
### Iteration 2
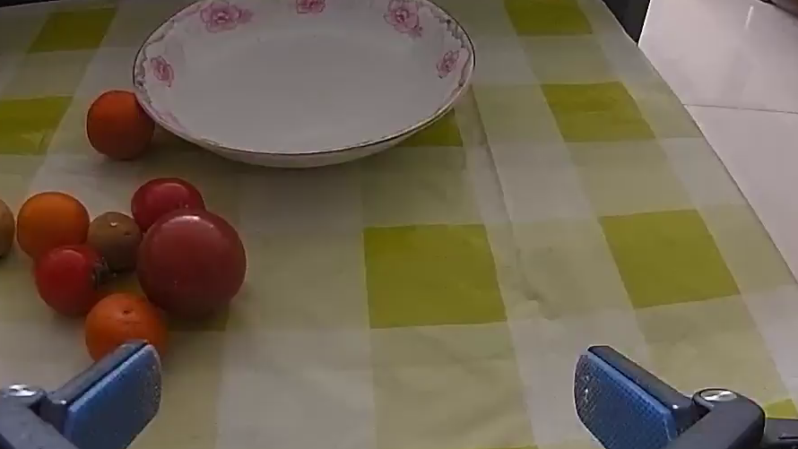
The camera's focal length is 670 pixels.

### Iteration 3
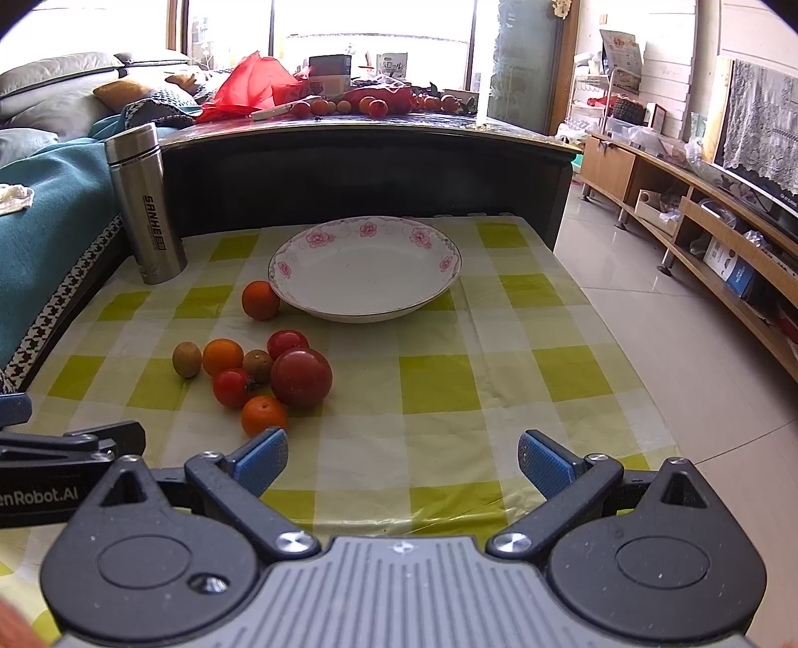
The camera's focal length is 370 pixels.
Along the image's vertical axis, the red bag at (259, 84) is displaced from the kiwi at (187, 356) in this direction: up.
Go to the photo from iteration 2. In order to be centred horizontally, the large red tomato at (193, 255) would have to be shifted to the right.
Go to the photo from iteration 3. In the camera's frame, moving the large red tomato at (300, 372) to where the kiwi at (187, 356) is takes 104mm to the left, 9mm up and 21mm forward.
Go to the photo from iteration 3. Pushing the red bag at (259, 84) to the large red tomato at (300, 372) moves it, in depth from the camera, closer
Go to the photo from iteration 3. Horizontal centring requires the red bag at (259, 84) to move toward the right.
